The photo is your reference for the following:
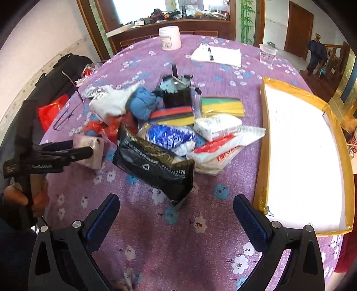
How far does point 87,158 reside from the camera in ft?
0.607

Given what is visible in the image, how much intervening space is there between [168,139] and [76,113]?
1.127 feet

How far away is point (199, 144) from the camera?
190mm

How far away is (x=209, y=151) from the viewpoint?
0.516 feet

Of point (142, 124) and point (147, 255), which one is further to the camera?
point (142, 124)

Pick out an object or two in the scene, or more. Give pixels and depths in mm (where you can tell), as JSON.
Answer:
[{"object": "pink pack", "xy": [94, 147], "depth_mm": 197}, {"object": "white tissue pack", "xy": [217, 126], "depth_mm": 183}, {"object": "black pouch", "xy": [153, 163], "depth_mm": 150}, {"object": "plastic cup", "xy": [268, 53], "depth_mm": 308}, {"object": "yellow-rimmed white tray", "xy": [299, 143]}, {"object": "blue-white bag", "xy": [169, 136], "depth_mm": 189}]

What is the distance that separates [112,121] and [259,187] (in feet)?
0.775

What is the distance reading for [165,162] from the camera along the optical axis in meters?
0.150

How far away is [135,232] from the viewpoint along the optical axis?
0.515ft

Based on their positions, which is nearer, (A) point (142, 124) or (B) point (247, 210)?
(B) point (247, 210)

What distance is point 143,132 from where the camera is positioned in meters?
0.198

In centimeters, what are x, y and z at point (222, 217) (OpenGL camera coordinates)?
(6.0, -8.1, -15.7)

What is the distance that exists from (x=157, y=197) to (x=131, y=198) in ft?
0.126

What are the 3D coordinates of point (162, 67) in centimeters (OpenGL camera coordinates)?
(-4.4, 27.6, -37.2)

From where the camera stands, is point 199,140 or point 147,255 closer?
point 147,255

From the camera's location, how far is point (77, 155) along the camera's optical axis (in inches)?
6.35

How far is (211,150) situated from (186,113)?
100mm

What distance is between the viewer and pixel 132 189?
19.0cm
